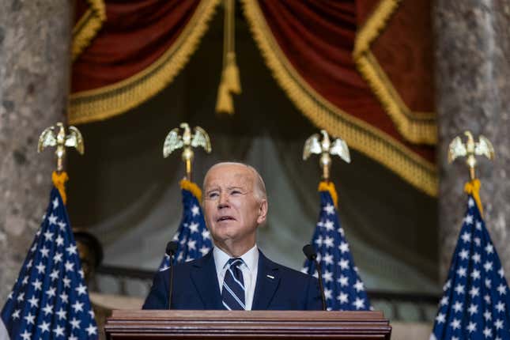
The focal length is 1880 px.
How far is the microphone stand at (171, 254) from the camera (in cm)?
684.6
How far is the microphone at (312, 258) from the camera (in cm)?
698.0
